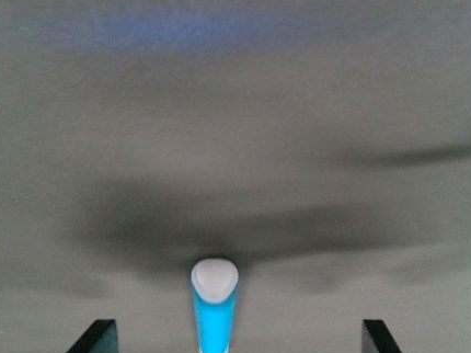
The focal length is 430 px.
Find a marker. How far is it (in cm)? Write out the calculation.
Position in the image: (214, 311)
Edges: (195, 316), (233, 316)
Span in the image = 233 - 195 = 38 px
Real span: about 1.4 cm
Depth = focal length * real span / span in the image = 430 * 1.4 / 38 = 15.8 cm
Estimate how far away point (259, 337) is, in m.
0.232
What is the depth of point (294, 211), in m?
0.116
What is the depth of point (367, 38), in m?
0.069
